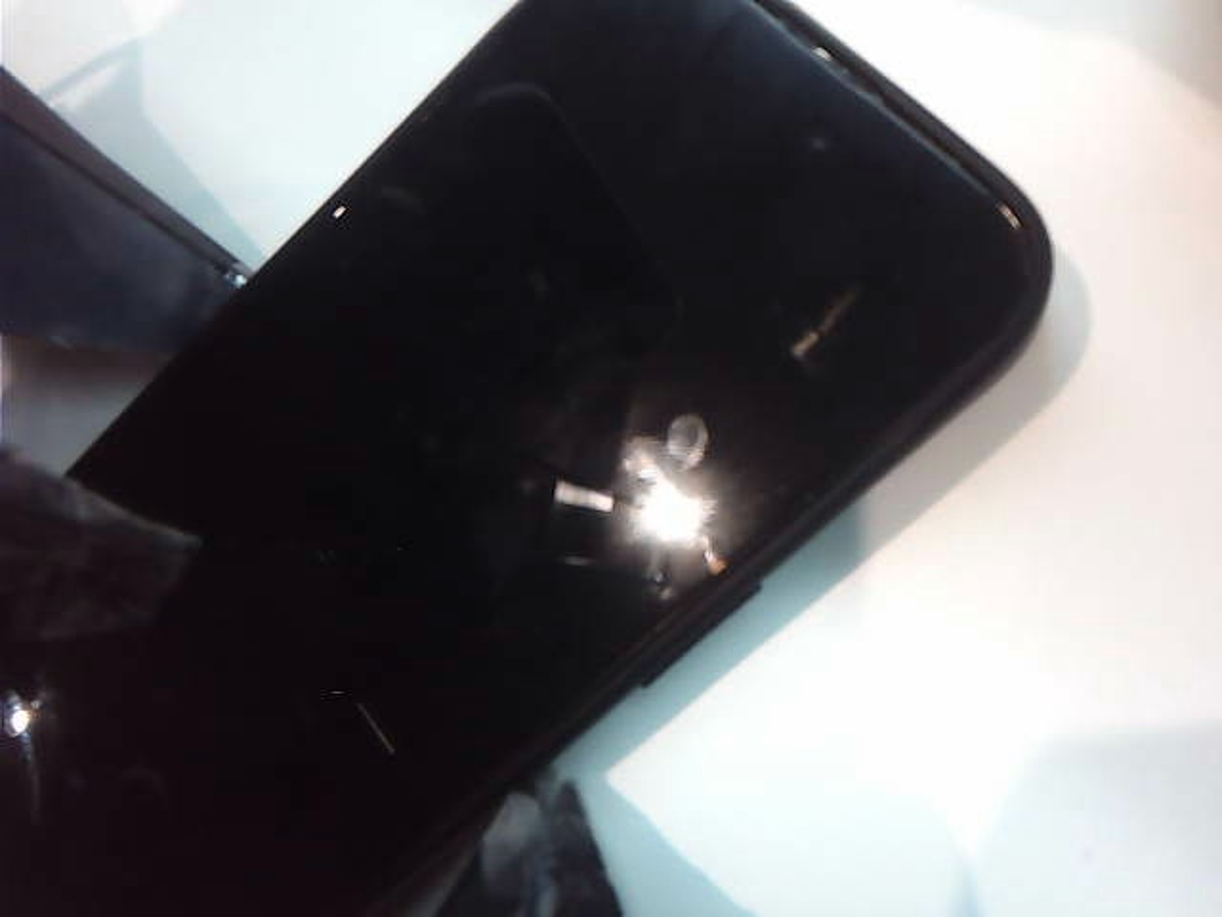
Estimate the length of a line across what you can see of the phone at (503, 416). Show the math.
Actual size ≈ 14.1 cm
Opposite edges: (42, 831), (881, 77)
Size in the image = √((881 − 42)² + (831 − 77)²) = 1128 px
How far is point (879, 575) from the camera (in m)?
0.096
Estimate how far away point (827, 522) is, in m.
0.092
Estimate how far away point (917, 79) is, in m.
0.107
